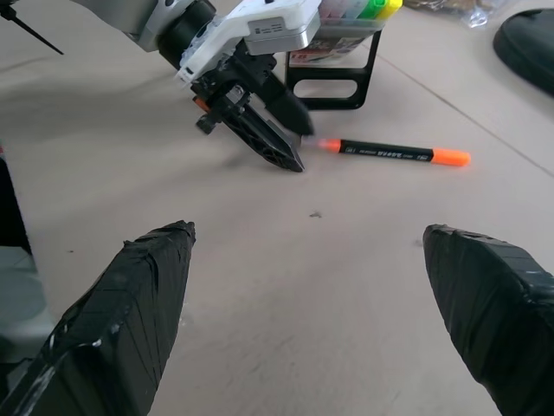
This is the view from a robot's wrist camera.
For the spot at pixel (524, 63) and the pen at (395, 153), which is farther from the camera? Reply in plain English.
The spot at pixel (524, 63) is farther.
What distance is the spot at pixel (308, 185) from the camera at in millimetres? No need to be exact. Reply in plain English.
Looks like 248 mm.
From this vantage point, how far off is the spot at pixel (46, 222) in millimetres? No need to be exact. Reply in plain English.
217 mm, roughly.
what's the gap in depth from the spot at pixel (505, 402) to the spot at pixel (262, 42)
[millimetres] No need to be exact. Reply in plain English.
It's 129 mm deeper.
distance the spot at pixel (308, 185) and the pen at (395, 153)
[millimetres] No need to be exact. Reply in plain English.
approx 79 mm
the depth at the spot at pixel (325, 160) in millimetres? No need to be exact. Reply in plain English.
Estimated at 264 mm.
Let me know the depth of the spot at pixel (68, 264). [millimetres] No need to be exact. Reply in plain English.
That's 200 mm.
